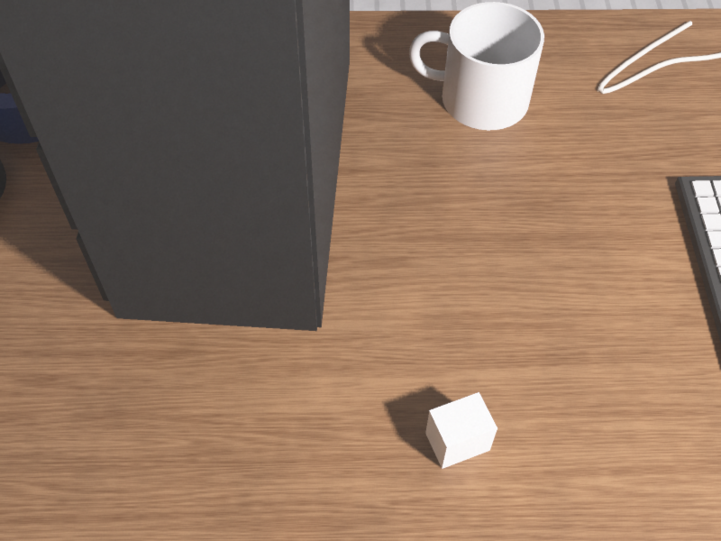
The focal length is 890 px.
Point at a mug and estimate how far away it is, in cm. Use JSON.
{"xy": [480, 82], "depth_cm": 81.9}
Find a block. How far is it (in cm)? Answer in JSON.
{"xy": [460, 430], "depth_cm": 64.9}
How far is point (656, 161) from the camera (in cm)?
84.7
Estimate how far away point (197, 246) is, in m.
0.65
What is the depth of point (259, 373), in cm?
72.0
